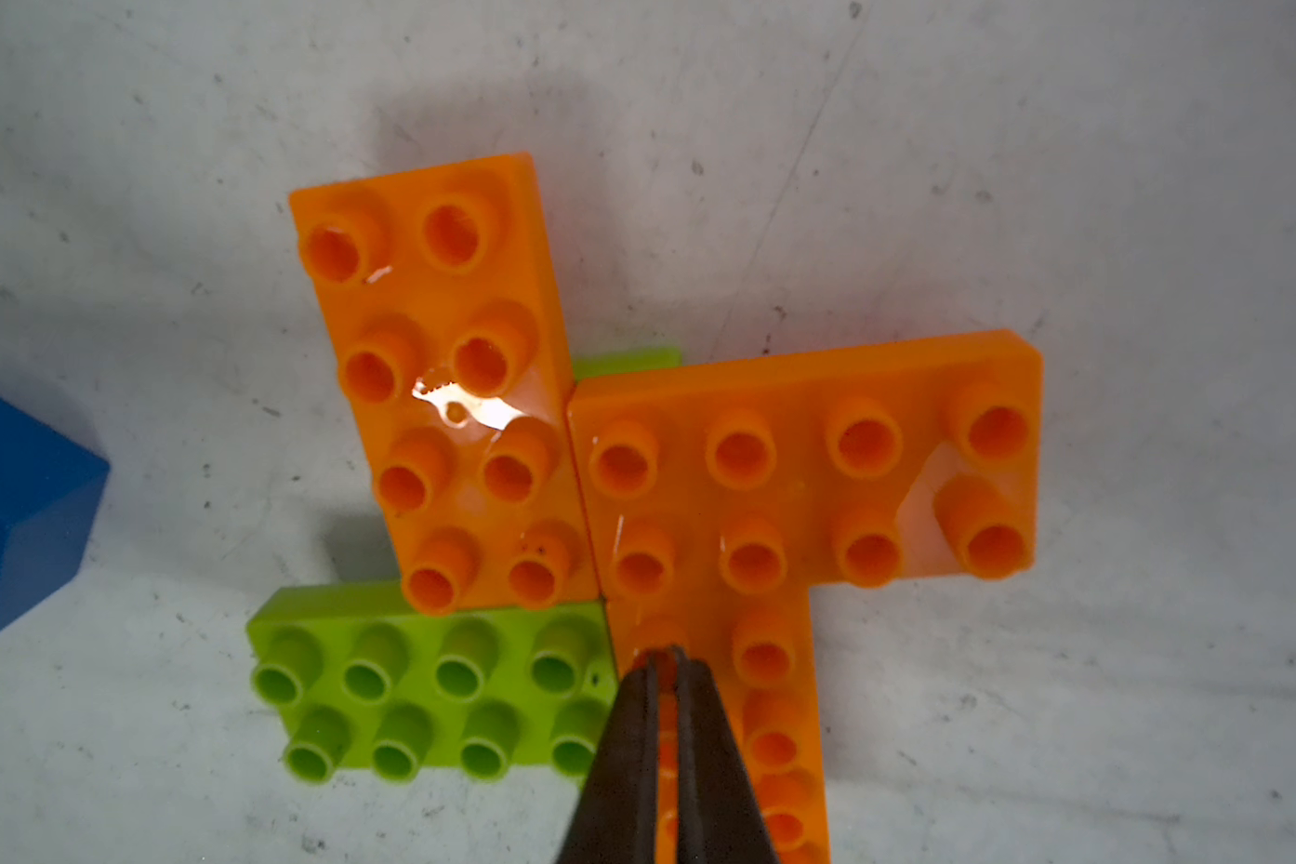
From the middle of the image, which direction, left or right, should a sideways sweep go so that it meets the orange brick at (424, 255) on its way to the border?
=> left
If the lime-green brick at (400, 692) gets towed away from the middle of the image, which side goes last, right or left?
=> right
